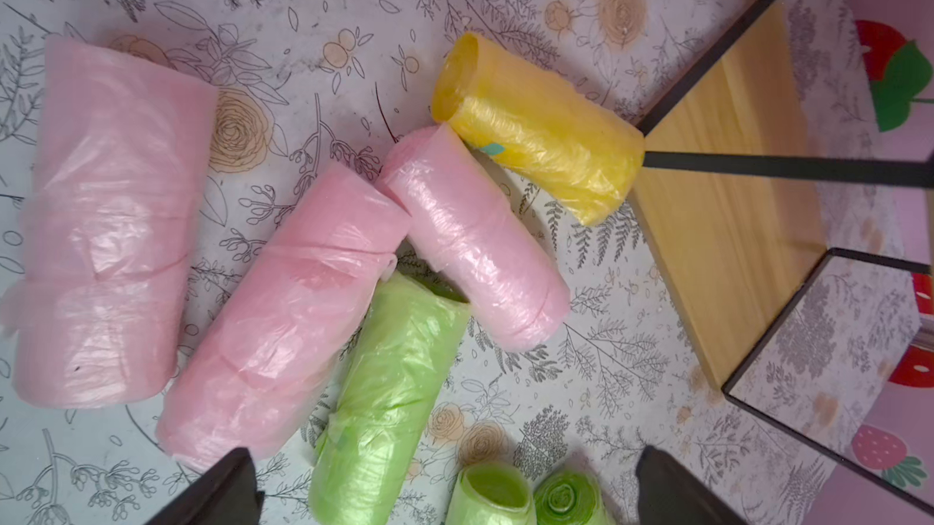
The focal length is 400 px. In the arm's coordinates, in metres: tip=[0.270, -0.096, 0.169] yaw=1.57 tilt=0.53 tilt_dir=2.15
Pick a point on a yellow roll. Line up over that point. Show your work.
Yellow roll: at (510, 105)
Where the gripper would land: (353, 305)
Error right in the image ≈ 0.085 m
Error up in the image ≈ 0.092 m
Image right, in the arm's axes = (cos(yaw), sin(yaw)) = (cos(1.57), sin(1.57)) = (0.001, 1.000)
Image up, in the arm's axes = (-sin(yaw), cos(yaw)) = (-1.000, 0.001)
Move = error right · image right + error up · image up = 0.085 · (0.001, 1.000) + 0.092 · (-1.000, 0.001) = (-0.092, 0.085) m
Target = tip + move = (0.270, -0.096) + (-0.092, 0.085) = (0.178, -0.011) m
Length of the move = √((-0.092)² + 0.085²) = 0.125 m
Lined up before moving (within 0.02 m)? 0.125 ≥ 0.02, so no
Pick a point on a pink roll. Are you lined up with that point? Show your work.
Pink roll: at (470, 238)
Where the gripper would land: (353, 305)
Error right in the image ≈ 0.063 m
Error up in the image ≈ 0.027 m
Image right, in the arm's axes = (cos(yaw), sin(yaw)) = (cos(1.57), sin(1.57)) = (0.001, 1.000)
Image up, in the arm's axes = (-sin(yaw), cos(yaw)) = (-1.000, 0.001)
Move = error right · image right + error up · image up = 0.063 · (0.001, 1.000) + 0.027 · (-1.000, 0.001) = (-0.027, 0.063) m
Target = tip + move = (0.270, -0.096) + (-0.027, 0.063) = (0.243, -0.033) m
Length of the move = √((-0.027)² + 0.063²) = 0.069 m
Lined up (within 0.02 m)? 0.069 ≥ 0.02, so no
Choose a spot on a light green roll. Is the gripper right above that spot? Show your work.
Light green roll: at (489, 521)
Where the gripper would land: (353, 305)
Error right in the image ≈ 0.082 m
Error up in the image ≈ -0.156 m
Image right, in the arm's axes = (cos(yaw), sin(yaw)) = (cos(1.57), sin(1.57)) = (0.001, 1.000)
Image up, in the arm's axes = (-sin(yaw), cos(yaw)) = (-1.000, 0.001)
Move = error right · image right + error up · image up = 0.082 · (0.001, 1.000) + (-0.156) · (-1.000, 0.001) = (0.156, 0.082) m
Target = tip + move = (0.270, -0.096) + (0.156, 0.082) = (0.426, -0.014) m
Length of the move = √(0.156² + 0.082²) = 0.176 m
Lined up (within 0.02 m)? 0.176 ≥ 0.02, so no
